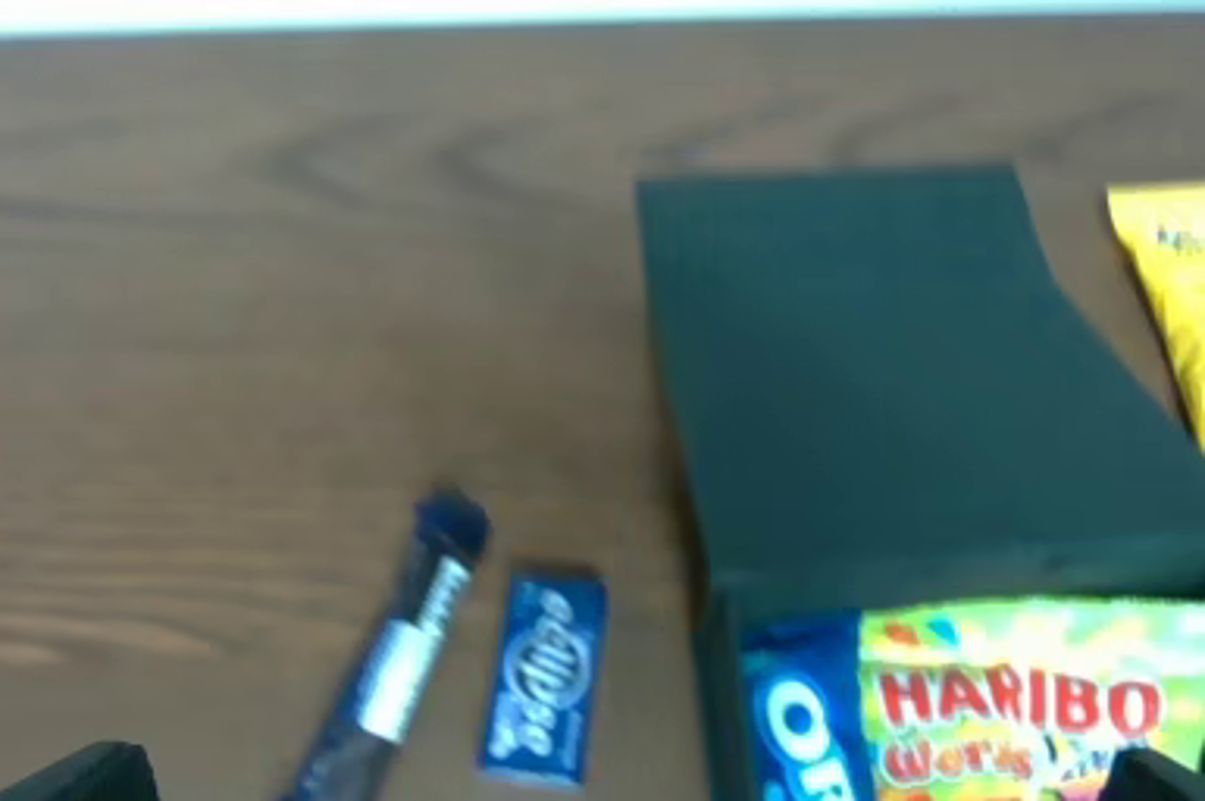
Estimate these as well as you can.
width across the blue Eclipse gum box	3.8cm
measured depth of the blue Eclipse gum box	39.2cm
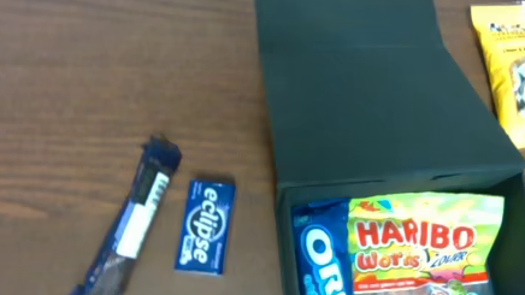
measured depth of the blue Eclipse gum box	33.0cm
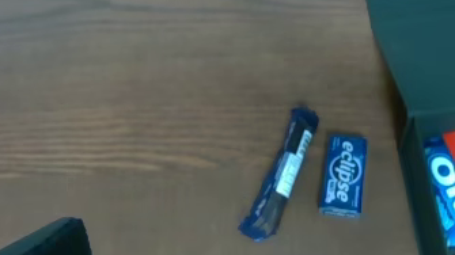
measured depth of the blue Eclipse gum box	44.5cm
